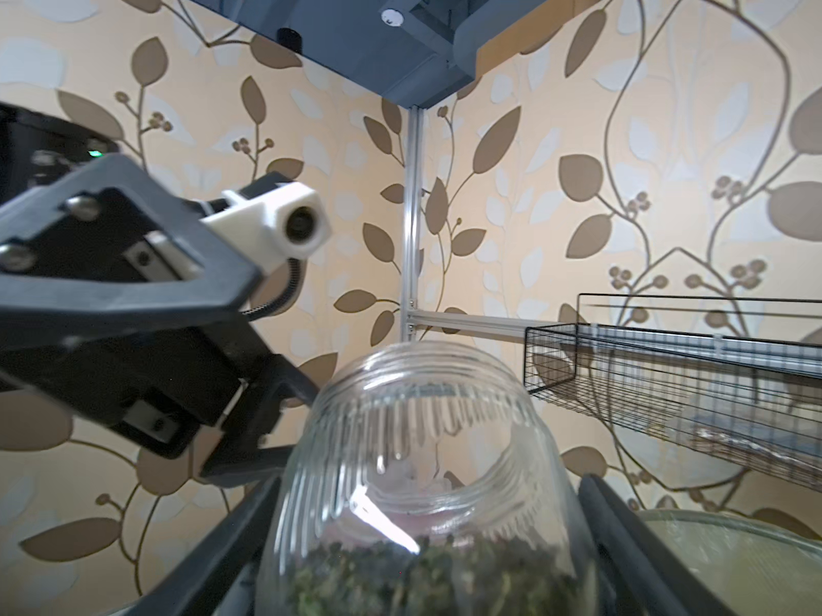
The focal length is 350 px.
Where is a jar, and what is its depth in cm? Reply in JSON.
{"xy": [430, 514], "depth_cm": 7.7}
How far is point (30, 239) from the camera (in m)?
0.11
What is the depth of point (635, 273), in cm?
53.5
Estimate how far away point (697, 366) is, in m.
0.45
